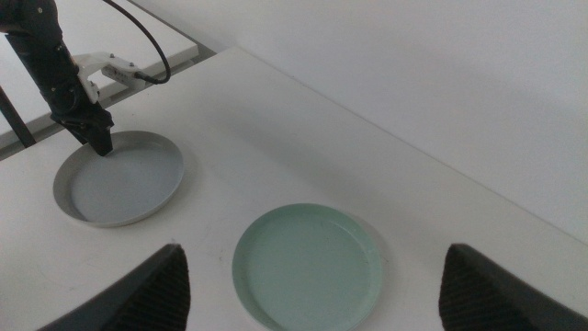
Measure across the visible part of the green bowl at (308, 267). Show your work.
True span ≈ 18.9 cm
Opposite edges: (232, 267), (382, 267)
Span in pixels = 382 - 232 = 150 px
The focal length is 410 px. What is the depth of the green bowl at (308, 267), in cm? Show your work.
Depth = focal length × true span / span in pixels = 410 × 18.9 / 150 = 51.7 cm
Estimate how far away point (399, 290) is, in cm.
51.9
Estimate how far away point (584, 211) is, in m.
0.548
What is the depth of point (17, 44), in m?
0.485
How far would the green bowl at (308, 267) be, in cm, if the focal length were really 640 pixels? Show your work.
Depth = focal length × true span / span in pixels = 640 × 18.9 / 150 = 80.6 cm
